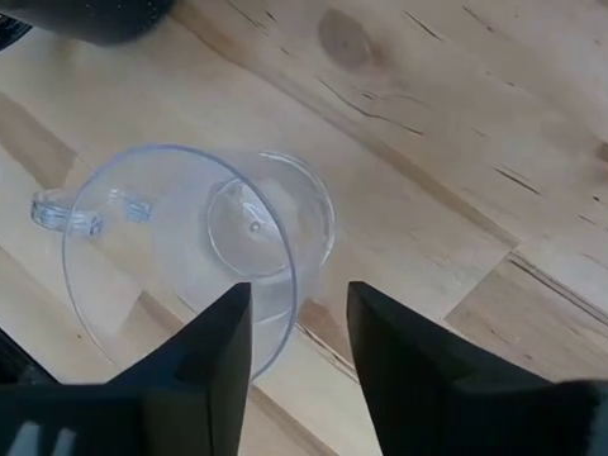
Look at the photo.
- How much do the fingers need to go left or right to get in line with the black mug, in centimetres?
- Roughly 8.0 cm to the left.
- How much do the fingers need to go left or right to get in line with the cup at 189,221, in centimetres?
- Roughly 4.9 cm to the left.
- The black mug relative to the end effector axis, up/down, as seen from the wrist camera, in centimetres?
- Approximately 7.7 cm up.
- Tell me how much farther the gripper must advance to line up with the cup at 189,221. (in centimetres)
- About 9.6 cm along the axis.
- How much more forward travel do the fingers need to be level with the black mug, in centimetres?
- Around 9.1 cm to go.
